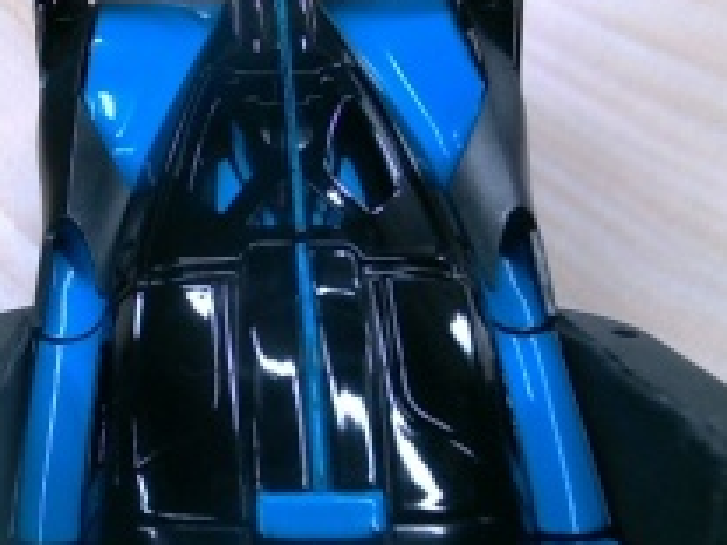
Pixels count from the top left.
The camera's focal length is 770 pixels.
- pixel <454, 121> depth value: 9.0 cm
- viewer distance to the toy car at <303, 402>: 7.3 cm
- viewer distance to pixel <556, 508>: 7.6 cm
- pixel <75, 82> / the toy car at <303, 402> distance: 4.8 cm
- pixel <75, 82> z distance from camera: 8.8 cm
- pixel <542, 360> / pixel <563, 251> distance: 6.2 cm
